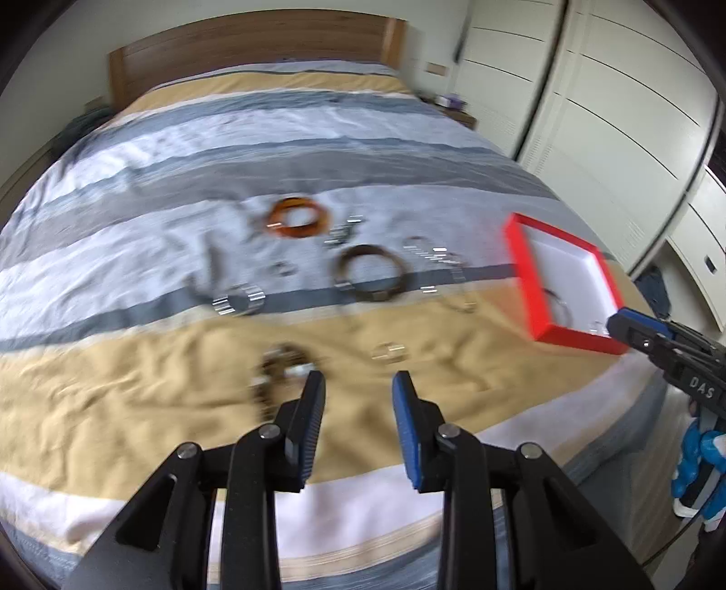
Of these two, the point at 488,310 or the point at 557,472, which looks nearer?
the point at 557,472

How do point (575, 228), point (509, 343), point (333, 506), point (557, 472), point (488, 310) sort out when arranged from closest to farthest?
point (557, 472), point (333, 506), point (509, 343), point (488, 310), point (575, 228)

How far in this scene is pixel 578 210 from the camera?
3.257ft

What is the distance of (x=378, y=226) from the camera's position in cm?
34.8

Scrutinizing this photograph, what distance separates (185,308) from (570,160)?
5.179 ft

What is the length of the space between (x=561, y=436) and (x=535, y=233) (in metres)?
0.320

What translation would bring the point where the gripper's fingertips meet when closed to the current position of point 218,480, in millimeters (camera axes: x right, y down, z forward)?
(-40, 16, -70)

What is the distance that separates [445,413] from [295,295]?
0.586 feet

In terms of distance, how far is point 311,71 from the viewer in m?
1.014

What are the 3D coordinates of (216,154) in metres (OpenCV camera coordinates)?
(-0.292, -0.308, 0.456)

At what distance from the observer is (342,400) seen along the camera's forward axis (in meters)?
0.205

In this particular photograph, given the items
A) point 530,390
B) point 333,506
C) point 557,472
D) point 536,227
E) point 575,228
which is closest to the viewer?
point 557,472

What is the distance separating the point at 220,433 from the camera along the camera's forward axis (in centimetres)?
17.6

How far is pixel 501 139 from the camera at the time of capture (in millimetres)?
1338

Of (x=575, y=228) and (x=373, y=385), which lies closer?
(x=373, y=385)

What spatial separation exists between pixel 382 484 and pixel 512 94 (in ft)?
6.161

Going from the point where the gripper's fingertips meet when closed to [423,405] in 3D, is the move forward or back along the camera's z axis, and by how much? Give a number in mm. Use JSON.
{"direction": "back", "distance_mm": 39}

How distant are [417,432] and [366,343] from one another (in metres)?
0.173

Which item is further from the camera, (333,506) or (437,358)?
(437,358)

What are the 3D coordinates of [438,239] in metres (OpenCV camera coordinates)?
(0.104, -0.086, 0.349)

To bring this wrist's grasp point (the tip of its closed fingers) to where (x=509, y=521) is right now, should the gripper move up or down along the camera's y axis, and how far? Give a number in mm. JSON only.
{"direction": "down", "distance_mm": 22}

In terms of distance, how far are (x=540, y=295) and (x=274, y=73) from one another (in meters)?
1.449

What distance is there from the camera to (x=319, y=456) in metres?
0.176

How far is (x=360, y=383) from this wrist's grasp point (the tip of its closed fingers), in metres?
0.097

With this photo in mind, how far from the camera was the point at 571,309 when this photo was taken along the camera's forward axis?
0.316m

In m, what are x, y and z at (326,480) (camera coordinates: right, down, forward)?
(-0.024, 0.126, 0.171)

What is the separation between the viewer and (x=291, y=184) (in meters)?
0.391
